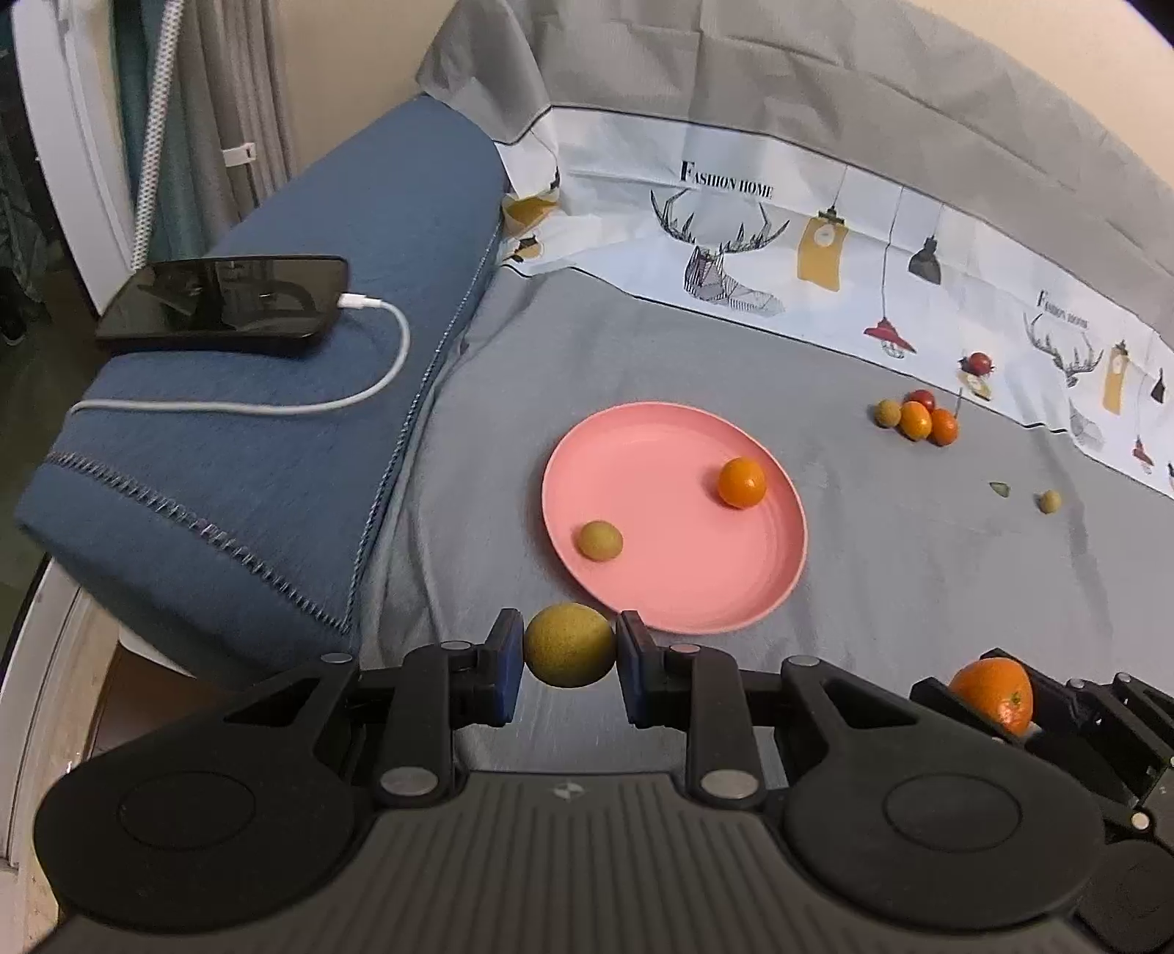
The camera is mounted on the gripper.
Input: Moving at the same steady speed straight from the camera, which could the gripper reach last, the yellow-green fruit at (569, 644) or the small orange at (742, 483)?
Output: The small orange.
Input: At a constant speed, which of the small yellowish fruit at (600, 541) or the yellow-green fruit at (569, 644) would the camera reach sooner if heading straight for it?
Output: The yellow-green fruit.
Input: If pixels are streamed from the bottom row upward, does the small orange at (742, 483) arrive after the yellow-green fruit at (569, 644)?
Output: Yes.
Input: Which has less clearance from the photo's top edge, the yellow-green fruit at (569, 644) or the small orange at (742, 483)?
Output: The small orange.
